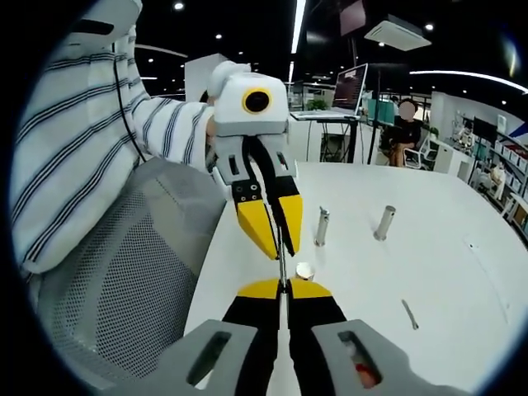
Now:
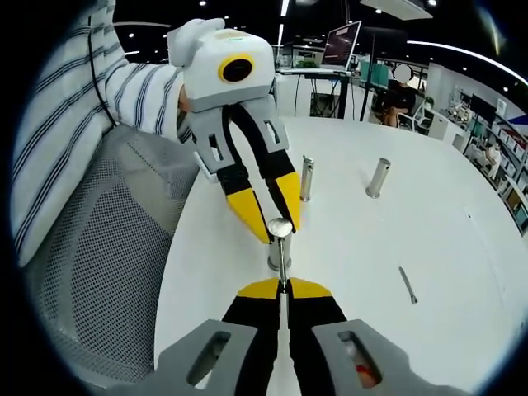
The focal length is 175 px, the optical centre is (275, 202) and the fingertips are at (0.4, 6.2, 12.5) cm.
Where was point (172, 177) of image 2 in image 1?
[199, 215]
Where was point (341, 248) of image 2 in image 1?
[351, 286]
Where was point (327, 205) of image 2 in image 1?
[339, 248]
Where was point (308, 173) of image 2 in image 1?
[324, 223]
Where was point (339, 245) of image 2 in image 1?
[349, 283]
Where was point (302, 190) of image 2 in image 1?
[318, 236]
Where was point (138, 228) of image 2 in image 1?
[165, 260]
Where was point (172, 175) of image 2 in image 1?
[199, 213]
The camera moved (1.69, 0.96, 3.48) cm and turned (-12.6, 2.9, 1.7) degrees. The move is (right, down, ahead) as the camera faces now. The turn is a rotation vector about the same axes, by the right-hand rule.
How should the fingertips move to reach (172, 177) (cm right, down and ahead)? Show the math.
In image 1: (199, 215)
Lens distortion: too large to triangulate
Depth by eye ~ 27.7 cm
Right of the camera ~ -18.7 cm
Down from the camera ~ -4.4 cm
From the fingertips = (right, down, depth) - fingertips = (-18.7, -4.4, 27.7) - (0.4, 6.2, 12.5) = (-19.1, -10.6, 15.2) cm
Between the fingers? no
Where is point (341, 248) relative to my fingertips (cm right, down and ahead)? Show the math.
In image 1: (351, 286)
Lens distortion: too large to triangulate
Depth by eye ~ 19.4 cm
Right of the camera ~ 7.8 cm
Down from the camera ~ 5.6 cm
From the fingertips = (right, down, depth) - fingertips = (7.8, 5.6, 19.4) - (0.4, 6.2, 12.5) = (7.4, -0.6, 6.9) cm
Between the fingers? no
